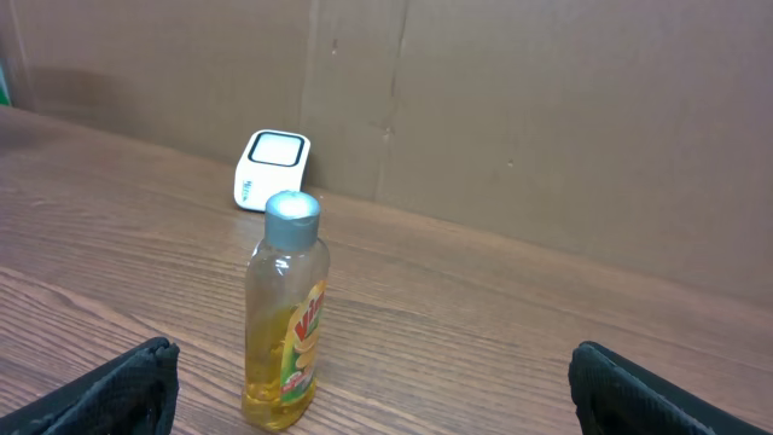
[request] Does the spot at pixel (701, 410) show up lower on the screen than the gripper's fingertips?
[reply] Yes.
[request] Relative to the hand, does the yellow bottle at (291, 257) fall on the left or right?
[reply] Left!
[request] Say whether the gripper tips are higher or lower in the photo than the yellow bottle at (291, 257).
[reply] In the photo, the gripper tips appear lower than the yellow bottle at (291, 257).
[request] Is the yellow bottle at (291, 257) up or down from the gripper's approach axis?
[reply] Go down.
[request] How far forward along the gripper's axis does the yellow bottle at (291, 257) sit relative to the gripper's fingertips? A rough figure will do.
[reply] 12 cm or so.
